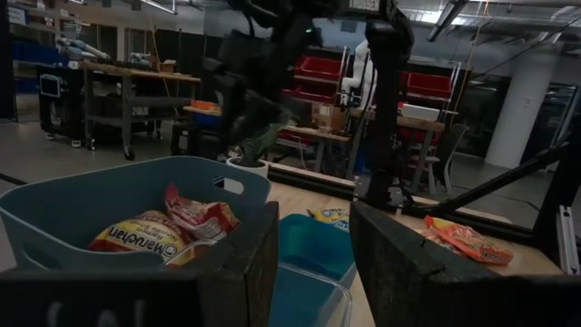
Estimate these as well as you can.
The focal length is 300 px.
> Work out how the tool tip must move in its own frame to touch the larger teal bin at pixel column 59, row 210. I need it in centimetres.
left: 27.6 / down: 10.5 / forward: 19.6
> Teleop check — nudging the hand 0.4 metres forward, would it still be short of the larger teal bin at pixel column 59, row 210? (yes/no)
No
